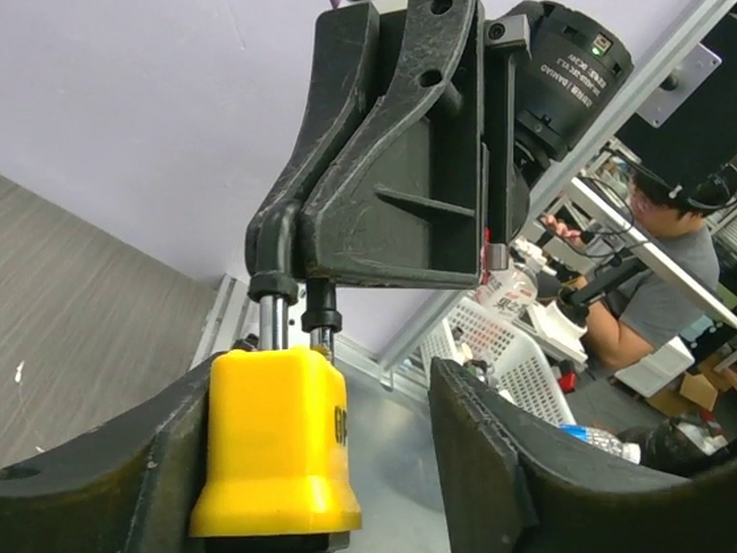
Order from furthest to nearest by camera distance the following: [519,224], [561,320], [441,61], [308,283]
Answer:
[561,320], [519,224], [441,61], [308,283]

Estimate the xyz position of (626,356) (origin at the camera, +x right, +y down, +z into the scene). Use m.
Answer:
(0.656, 0.205, 1.477)

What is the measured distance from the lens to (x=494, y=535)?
85 millimetres

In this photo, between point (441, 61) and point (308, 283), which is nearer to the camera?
point (308, 283)

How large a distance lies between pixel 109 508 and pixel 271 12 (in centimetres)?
70.2

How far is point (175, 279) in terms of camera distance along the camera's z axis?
0.795m

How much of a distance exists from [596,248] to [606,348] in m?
0.585

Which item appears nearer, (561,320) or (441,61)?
(441,61)

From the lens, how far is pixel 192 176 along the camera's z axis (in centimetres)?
76.8

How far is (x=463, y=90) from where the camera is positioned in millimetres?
198

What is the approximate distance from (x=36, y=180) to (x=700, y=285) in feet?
3.302

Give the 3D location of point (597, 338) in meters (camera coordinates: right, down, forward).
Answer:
(0.582, 0.158, 1.477)

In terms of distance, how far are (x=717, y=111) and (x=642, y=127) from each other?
0.317 feet

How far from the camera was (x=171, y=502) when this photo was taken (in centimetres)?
8.8

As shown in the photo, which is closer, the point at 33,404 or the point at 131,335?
the point at 33,404

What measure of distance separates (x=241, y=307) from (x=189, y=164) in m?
0.214

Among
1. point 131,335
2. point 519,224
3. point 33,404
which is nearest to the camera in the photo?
point 519,224

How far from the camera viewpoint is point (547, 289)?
1390 mm

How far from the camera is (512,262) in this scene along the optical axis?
112.3 cm

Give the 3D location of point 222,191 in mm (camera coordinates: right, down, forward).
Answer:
(-201, -117, 780)

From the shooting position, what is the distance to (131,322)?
0.682 meters

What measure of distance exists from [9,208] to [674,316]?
1.421m

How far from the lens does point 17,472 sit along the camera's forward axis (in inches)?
2.74
